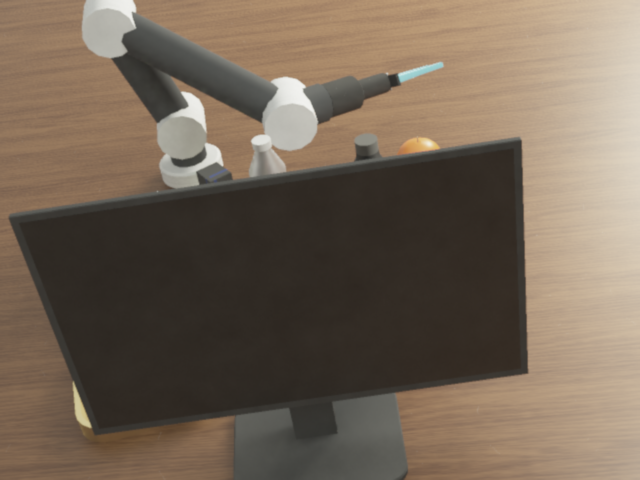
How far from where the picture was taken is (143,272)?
1.12 meters

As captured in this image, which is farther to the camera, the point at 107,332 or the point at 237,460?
the point at 237,460

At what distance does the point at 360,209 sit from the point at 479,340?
0.25 meters

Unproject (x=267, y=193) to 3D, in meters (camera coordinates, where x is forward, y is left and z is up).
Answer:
(1.073, 0.056, 0.049)

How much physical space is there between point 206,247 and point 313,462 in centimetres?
33.9

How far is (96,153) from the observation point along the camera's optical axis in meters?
2.01

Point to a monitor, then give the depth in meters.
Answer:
(291, 302), 1.162 meters

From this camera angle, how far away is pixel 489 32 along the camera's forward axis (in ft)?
7.21

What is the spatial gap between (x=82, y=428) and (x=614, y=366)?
2.369 ft

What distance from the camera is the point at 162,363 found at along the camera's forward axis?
1206 millimetres

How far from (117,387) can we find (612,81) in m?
1.19

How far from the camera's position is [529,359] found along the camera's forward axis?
1.38 m

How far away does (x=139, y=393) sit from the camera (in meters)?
1.23

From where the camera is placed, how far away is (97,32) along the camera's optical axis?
1664 mm

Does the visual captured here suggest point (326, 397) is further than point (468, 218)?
Yes

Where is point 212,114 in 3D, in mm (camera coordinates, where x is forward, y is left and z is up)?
(2076, 221, 258)

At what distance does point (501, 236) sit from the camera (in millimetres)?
1124

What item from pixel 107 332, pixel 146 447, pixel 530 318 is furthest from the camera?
pixel 530 318
